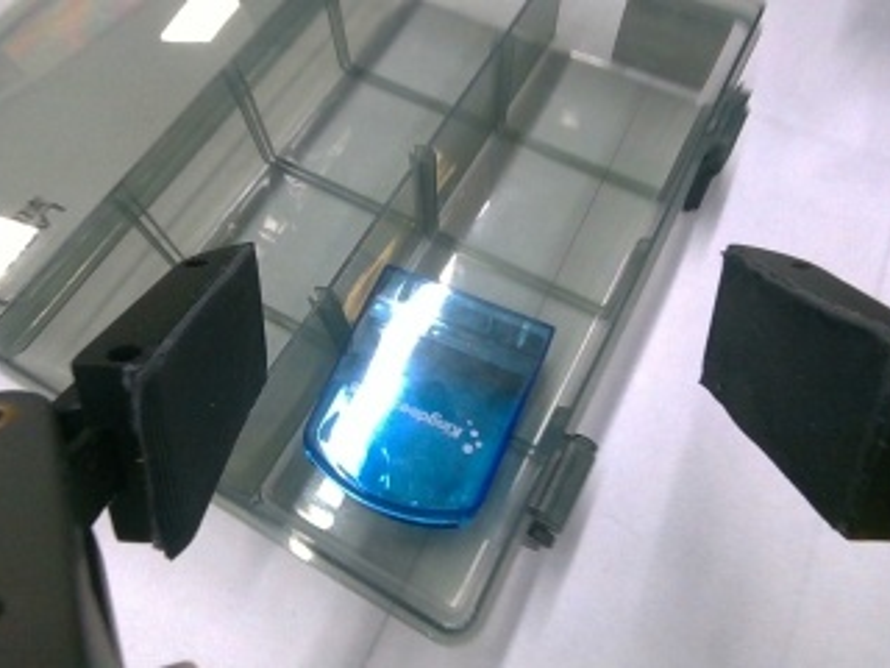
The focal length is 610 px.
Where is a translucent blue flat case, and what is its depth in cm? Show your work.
Position in the image: (429, 404)
Opposite edges: (374, 511), (470, 295)
Span in the image = √((470 − 374)² + (511 − 295)²) = 236 px
Real span ≈ 6.4 cm
Depth = focal length × real span ÷ span in the image = 610 × 6.4 ÷ 236 = 16.5 cm
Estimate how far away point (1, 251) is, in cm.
19.5
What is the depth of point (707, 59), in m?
0.220
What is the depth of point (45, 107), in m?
0.222
